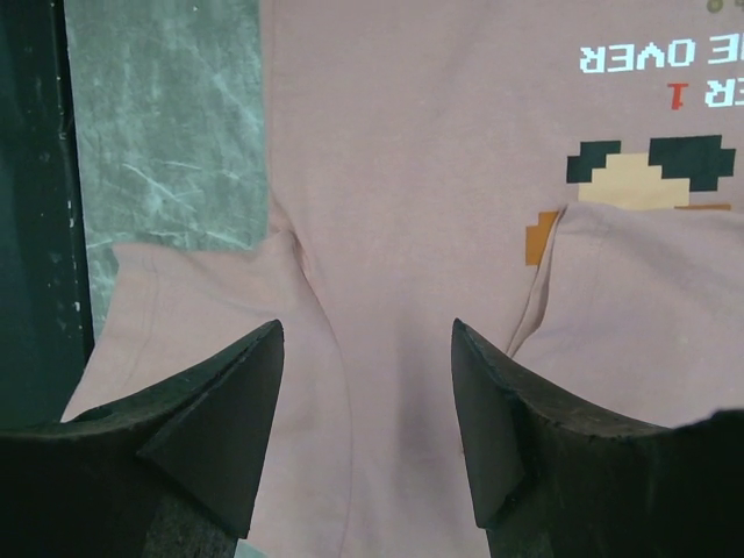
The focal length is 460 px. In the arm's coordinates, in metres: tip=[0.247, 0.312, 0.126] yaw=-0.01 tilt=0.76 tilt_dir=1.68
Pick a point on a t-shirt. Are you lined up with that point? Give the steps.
T-shirt: at (435, 128)
Where the gripper would land if it went straight down: (395, 286)
Error right in the image ≈ 0.021 m
Error up in the image ≈ 0.086 m
Image right, in the arm's axes = (cos(yaw), sin(yaw)) = (cos(-0.01), sin(-0.01)) = (1.000, -0.010)
Image up, in the arm's axes = (-sin(yaw), cos(yaw)) = (0.010, 1.000)
Move = error right · image right + error up · image up = 0.021 · (1.000, -0.010) + 0.086 · (0.010, 1.000) = (0.022, 0.086) m
New position = tip + move = (0.247, 0.312) + (0.022, 0.086) = (0.269, 0.398) m
Length of the move = √(0.022² + 0.086²) = 0.089 m
Lined up (within 0.02 m)? 0.089 ≥ 0.02, so no
